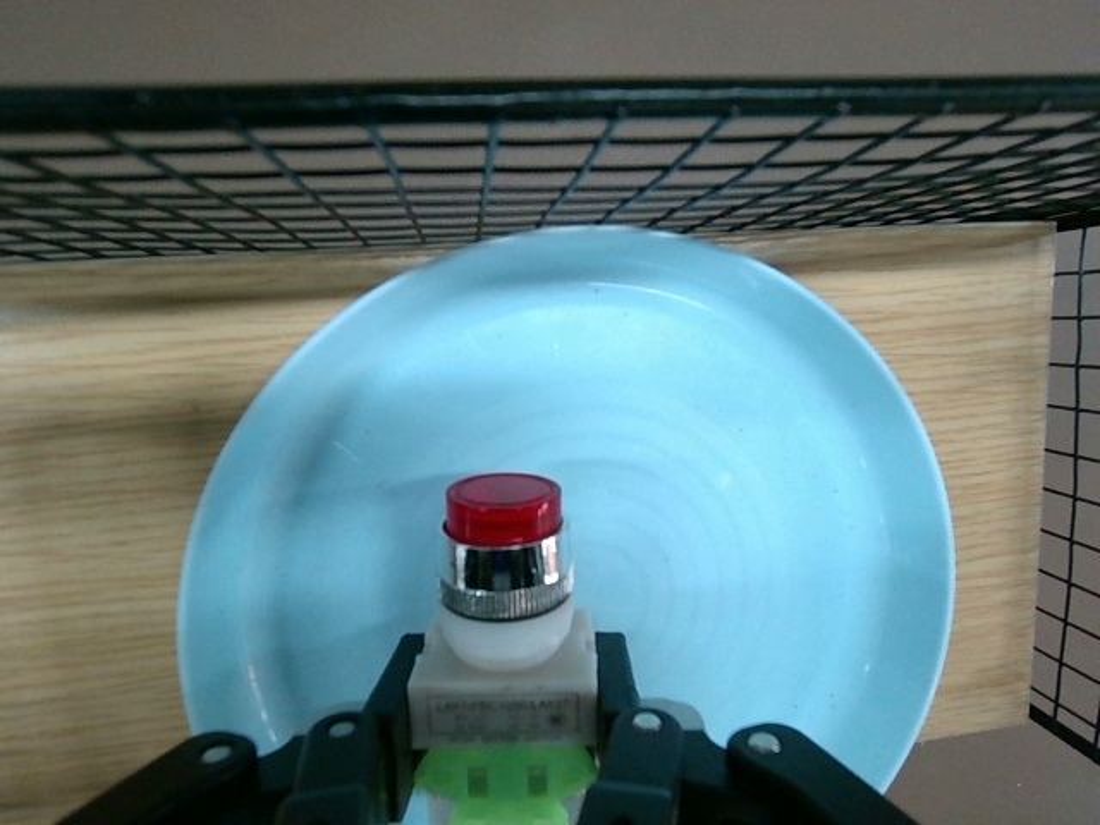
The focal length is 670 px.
Question: How wide is the red button at <494, 507>, for grasping purposes, in millimeters? Roughly is fine. Answer in JSON.
Answer: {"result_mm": 23}

Question: i need the depth for the red button at <494, 507>
In millimeters, please. Roughly is fine. Answer in JSON.
Answer: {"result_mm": 129}

Question: Estimate the distance from the camera to the plate at <739, 454>. In millimeters, please. Roughly is fine. Answer in JSON.
Answer: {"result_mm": 174}

